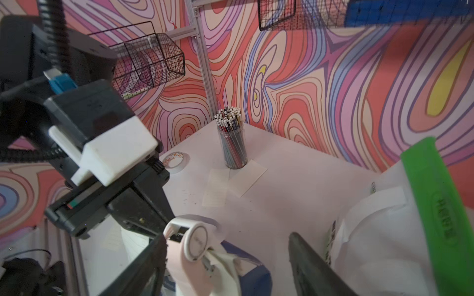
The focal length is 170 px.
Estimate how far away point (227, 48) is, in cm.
66.4
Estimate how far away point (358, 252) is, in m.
0.20
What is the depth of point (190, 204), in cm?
50.8
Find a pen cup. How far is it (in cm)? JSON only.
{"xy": [231, 138], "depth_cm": 50.2}
